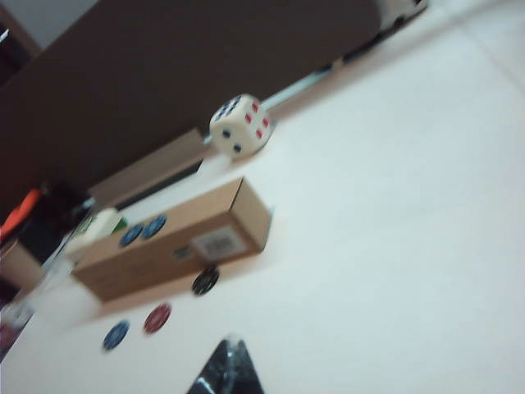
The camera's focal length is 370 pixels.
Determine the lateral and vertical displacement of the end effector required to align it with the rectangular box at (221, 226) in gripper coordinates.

left by 0.047 m, then down by 0.164 m

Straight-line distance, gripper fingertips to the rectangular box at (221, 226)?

0.323 m

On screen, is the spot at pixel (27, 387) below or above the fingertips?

below

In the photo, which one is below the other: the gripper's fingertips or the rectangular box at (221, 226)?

the gripper's fingertips

